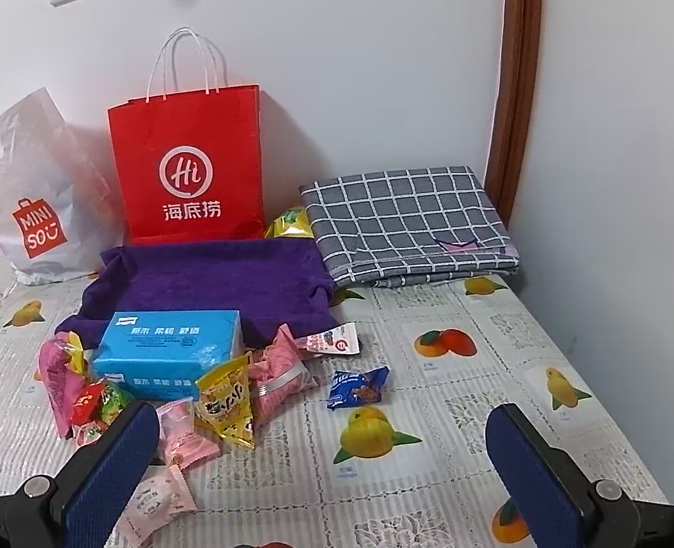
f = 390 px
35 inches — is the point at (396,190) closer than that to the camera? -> yes
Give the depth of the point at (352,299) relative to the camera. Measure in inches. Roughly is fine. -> around 21 inches
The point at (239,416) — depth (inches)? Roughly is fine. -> around 13 inches
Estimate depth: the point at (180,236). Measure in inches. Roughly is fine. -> around 24 inches
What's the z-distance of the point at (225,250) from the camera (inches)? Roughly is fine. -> around 24 inches
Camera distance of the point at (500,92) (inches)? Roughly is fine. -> around 26 inches
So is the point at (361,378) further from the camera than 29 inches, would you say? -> no
